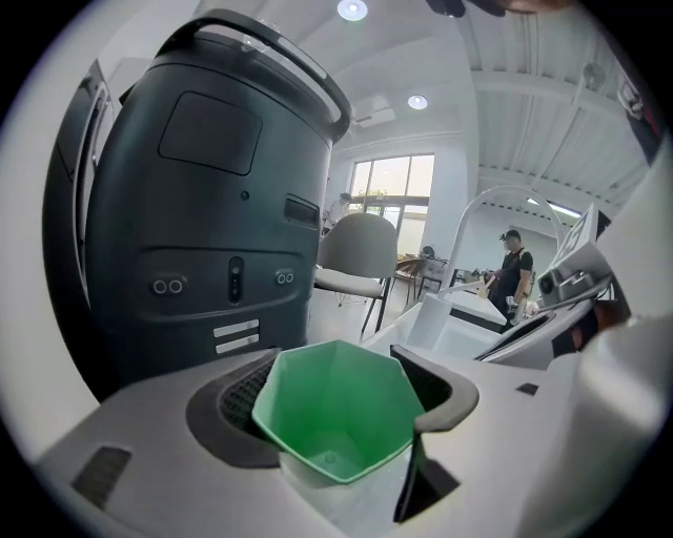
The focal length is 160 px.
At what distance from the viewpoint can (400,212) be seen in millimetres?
4853

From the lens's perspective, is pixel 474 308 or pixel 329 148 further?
pixel 474 308

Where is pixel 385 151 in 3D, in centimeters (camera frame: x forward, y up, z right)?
(474.7, 419.8, 177.7)

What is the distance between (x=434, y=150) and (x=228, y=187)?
5.889 m

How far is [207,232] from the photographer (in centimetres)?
21.0

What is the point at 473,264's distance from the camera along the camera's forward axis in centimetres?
341.3

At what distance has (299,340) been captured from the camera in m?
0.473

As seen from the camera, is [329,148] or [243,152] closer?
[243,152]

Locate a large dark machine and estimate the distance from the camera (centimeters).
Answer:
(200,211), 19.2 centimeters

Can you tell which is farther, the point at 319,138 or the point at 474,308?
the point at 474,308

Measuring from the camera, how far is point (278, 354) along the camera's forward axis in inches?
3.63

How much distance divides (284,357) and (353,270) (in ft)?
2.015

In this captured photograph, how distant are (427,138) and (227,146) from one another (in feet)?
19.224

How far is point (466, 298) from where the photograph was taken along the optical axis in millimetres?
873

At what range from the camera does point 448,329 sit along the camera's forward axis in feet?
1.310

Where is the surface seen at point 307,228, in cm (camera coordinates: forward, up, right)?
(38.7, 10.3, -6.9)

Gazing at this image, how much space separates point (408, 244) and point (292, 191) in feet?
16.669

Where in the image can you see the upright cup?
[328, 404]

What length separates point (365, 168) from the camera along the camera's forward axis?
218.91 inches
